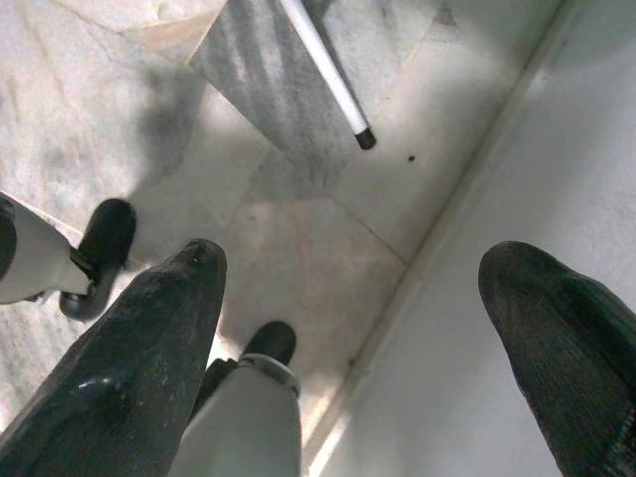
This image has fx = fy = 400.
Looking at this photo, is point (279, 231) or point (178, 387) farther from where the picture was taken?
point (279, 231)

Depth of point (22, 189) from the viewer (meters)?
0.636

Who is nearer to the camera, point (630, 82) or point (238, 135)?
point (630, 82)

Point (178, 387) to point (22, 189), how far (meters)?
0.726

